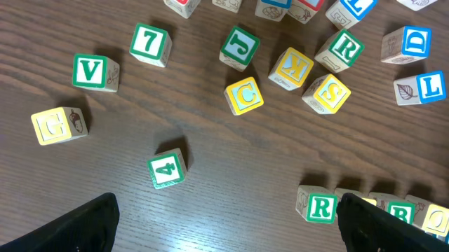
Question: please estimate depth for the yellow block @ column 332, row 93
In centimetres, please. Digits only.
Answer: 22.8

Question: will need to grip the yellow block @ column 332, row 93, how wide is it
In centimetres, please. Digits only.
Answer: 3.0

